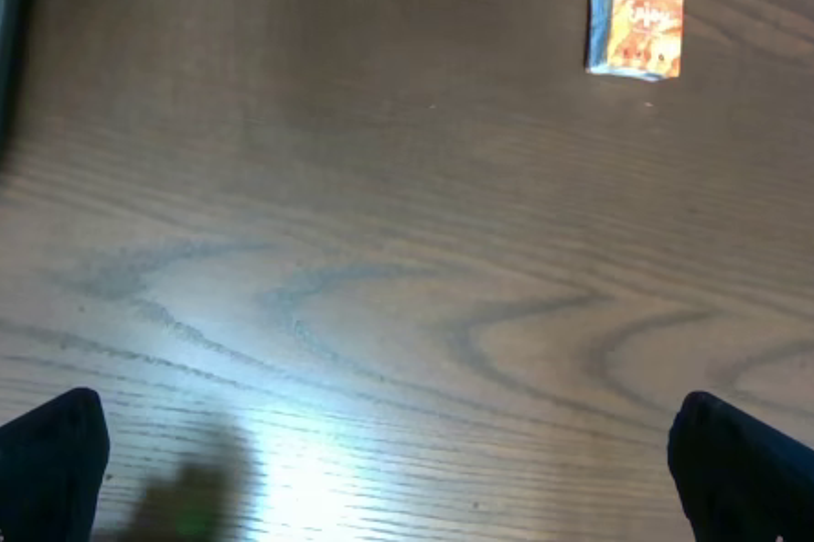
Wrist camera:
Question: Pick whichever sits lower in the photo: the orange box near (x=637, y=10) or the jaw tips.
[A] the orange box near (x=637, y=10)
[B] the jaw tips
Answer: [B]

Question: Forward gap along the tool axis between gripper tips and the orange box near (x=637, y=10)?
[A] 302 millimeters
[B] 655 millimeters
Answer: [A]

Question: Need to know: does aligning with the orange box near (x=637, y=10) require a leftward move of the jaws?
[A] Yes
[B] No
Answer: [B]

